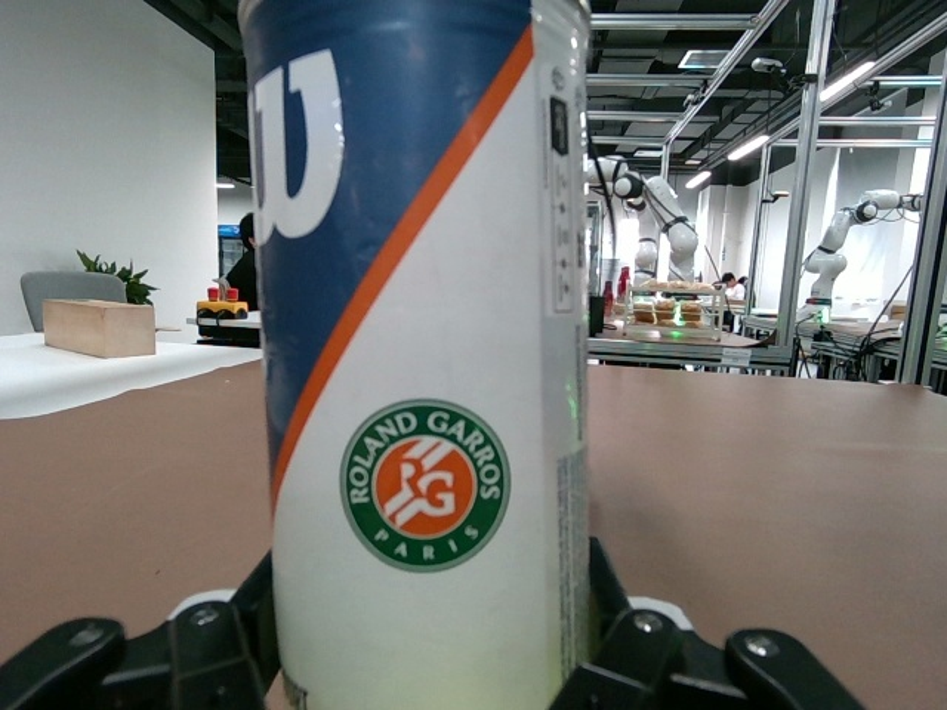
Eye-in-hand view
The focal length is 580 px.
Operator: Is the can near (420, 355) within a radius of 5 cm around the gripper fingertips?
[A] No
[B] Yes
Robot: A
